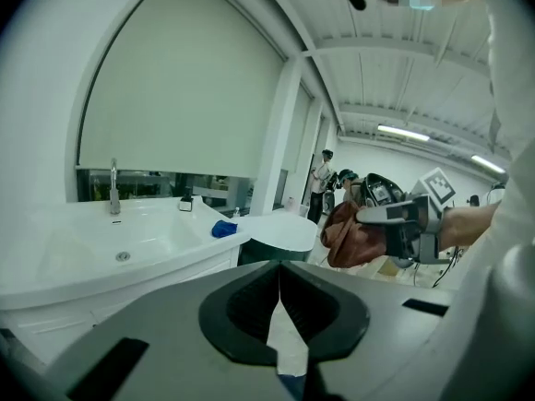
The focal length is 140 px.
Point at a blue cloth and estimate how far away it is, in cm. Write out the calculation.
Position in the image: (222, 228)
Opposite edges: (212, 229), (236, 229)
Size in pixels = 236 - 212 = 24 px
Real size ≈ 10.4 cm
Depth = focal length · real size / size in pixels = 140 · 10.4 / 24 = 60.7 cm
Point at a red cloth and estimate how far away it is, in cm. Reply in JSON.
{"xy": [353, 242], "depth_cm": 20.9}
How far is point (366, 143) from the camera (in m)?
3.62
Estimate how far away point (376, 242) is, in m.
0.20
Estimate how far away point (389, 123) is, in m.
2.53
